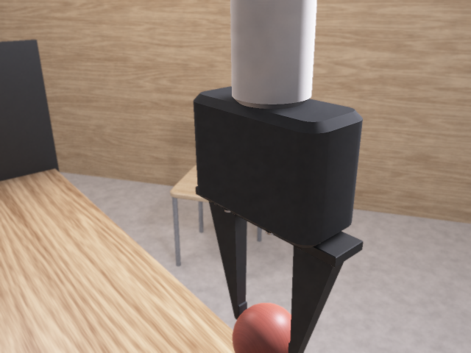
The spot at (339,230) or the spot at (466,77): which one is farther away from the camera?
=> The spot at (466,77).
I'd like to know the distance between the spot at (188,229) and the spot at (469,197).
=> Around 6.0 feet.
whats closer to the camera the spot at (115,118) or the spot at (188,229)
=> The spot at (188,229).
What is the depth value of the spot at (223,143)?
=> Around 0.8 feet.
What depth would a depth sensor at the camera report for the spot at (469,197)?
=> Around 9.3 feet.
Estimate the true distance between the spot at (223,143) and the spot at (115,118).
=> Around 10.7 feet.
